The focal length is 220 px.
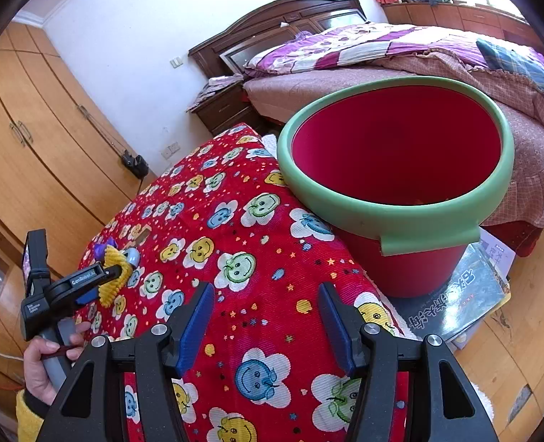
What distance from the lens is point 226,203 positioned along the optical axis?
231 millimetres

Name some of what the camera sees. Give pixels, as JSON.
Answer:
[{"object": "net", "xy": [112, 261]}]

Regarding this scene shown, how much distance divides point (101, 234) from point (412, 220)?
0.658 m

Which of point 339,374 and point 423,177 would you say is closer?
point 339,374

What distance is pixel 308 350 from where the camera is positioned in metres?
0.101

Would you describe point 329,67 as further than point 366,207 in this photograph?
Yes

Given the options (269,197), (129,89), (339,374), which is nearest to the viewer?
(339,374)

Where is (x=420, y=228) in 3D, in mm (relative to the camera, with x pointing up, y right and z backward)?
(-4, 92, -116)

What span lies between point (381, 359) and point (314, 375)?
0.049 meters

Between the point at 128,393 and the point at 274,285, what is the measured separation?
7.13 inches

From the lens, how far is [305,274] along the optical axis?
13.3 cm

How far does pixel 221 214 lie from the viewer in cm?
22.6

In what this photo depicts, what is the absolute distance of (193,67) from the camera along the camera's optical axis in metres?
1.503

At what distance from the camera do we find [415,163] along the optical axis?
284 mm

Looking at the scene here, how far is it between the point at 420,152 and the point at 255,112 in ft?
5.247

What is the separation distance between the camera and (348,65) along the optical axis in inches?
30.65

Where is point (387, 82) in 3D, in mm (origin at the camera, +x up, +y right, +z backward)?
(193, 161, -232)

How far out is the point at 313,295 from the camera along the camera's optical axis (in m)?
0.121
